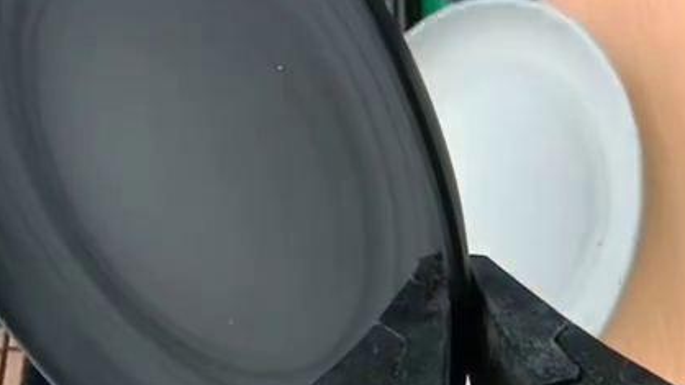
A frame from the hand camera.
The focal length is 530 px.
Depth reading at the black plate near (166, 153), in m? 0.154 m.
From the camera, how far is the white plate near (543, 172), in m? 0.226 m.
In terms of distance to the camera, which is greater: the point at (382, 123) or the point at (190, 61)? The point at (190, 61).
what is distance between the white plate near (543, 172) and the point at (361, 246)
Report lengths in m. 0.133 m.
What's the depth of the point at (118, 266) in this frame, in m? 0.179 m.
Depth reading at the point at (669, 74), in m? 0.185 m.
Tell me which of the point at (361, 246) and the point at (102, 315) sits nearer to the lens. The point at (361, 246).
